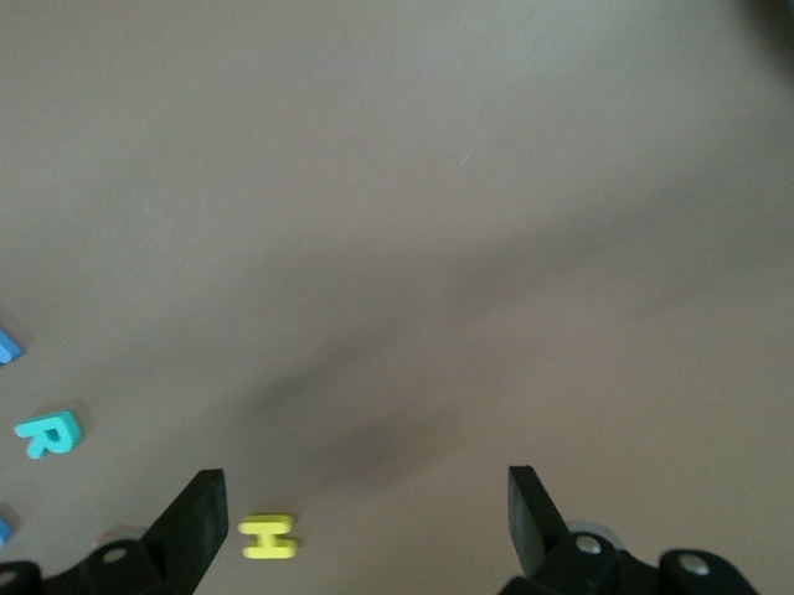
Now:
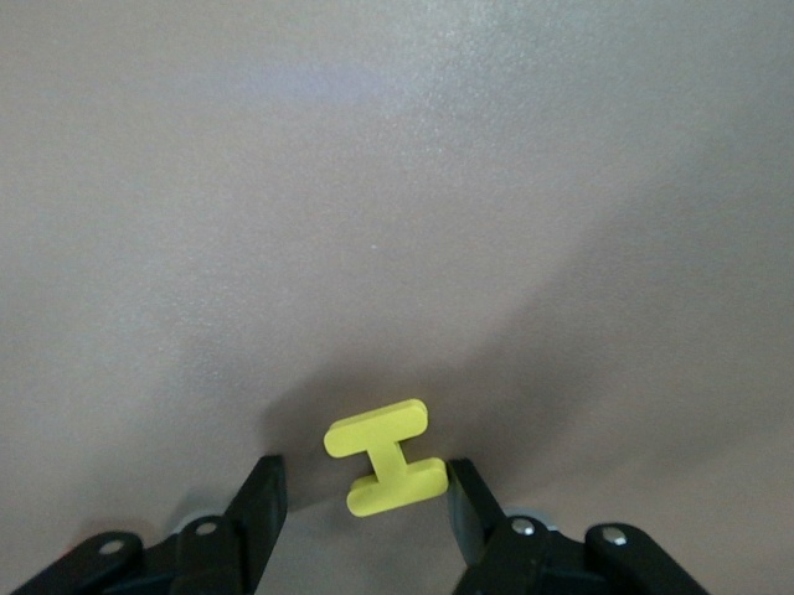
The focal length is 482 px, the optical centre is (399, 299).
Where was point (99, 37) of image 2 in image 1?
[165, 331]
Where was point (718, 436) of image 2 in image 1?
[413, 559]
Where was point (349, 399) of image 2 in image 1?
[251, 505]
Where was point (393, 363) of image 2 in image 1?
[275, 496]
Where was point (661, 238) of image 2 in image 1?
[404, 479]
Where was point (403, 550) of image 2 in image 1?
[263, 570]
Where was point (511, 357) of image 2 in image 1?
[329, 507]
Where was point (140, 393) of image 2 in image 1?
[152, 478]
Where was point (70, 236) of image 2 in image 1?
[131, 406]
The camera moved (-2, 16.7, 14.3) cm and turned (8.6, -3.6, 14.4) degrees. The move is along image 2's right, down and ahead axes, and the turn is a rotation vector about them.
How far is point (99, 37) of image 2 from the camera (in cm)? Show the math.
Same point in image 1: (165, 331)
Lens distortion: small
Corrected for the turn = (165, 331) rotated by (-8.6, 3.6, -14.4) degrees = (219, 457)
Parallax in y = 457 - 37 = 420 px
Pixels from centre = 457 - 299 = 158 px
Depth = (focal length * move down - pixels from centre * move ahead) / parallax = (482 * 16.7 - 158 * 14.3) / 420 = (8049.4 - 2259.4) / 420 = 5790 / 420 = 13.8 cm
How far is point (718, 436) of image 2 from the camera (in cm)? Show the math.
Same point in image 1: (413, 559)
Lens distortion: small
Corrected for the turn = (413, 559) rotated by (-8.6, 3.6, -14.4) degrees = (527, 646)
Parallax in y = 646 - 436 = 210 px
Pixels from centre = 646 - 299 = 347 px
Depth = (focal length * move down - pixels from centre * move ahead) / parallax = (482 * 16.7 - 347 * 14.3) / 210 = (8049.4 - 4962.1) / 210 = 3087.3 / 210 = 14.7 cm
